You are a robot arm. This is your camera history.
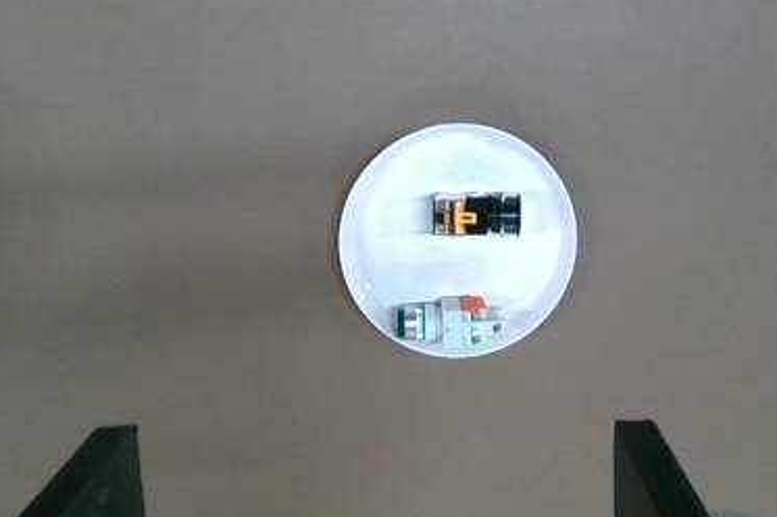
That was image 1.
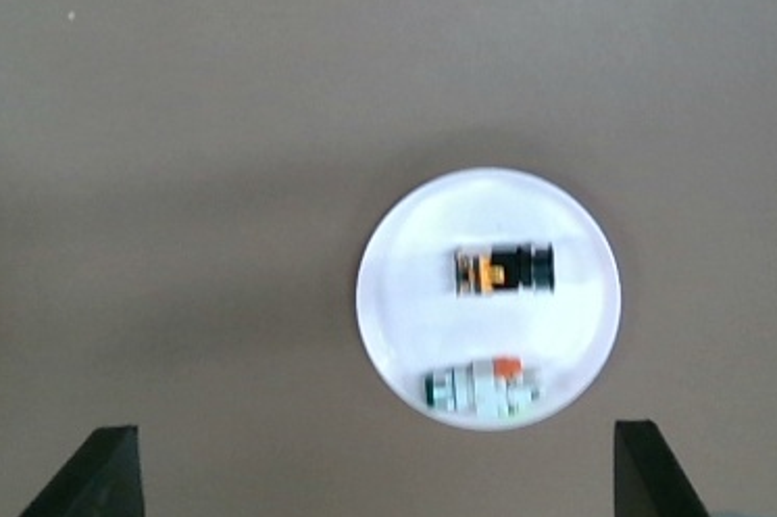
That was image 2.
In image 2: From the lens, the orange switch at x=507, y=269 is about 54.5 centimeters away.
